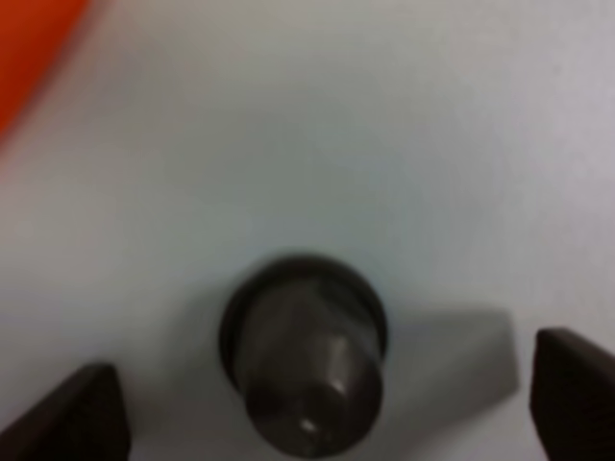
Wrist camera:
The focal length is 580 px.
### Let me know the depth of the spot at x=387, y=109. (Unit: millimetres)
114 mm.

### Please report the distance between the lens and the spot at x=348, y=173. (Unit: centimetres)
Maybe 11.6 cm.

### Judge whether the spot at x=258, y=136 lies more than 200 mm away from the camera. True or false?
false

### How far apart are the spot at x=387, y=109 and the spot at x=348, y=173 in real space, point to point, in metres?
They're about 0.015 m apart.

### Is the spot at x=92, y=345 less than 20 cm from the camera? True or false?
true

